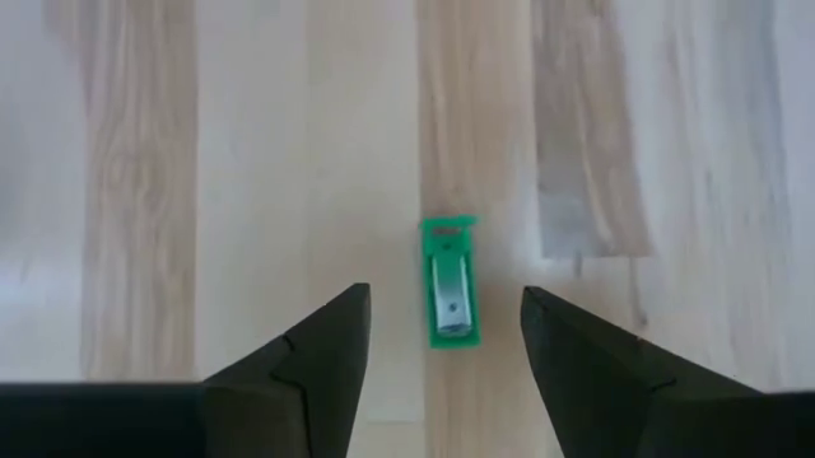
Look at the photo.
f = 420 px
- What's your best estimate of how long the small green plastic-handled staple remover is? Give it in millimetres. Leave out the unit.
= 46
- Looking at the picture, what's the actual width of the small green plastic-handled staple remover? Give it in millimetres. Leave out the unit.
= 16
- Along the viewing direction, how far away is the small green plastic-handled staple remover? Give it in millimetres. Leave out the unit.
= 133
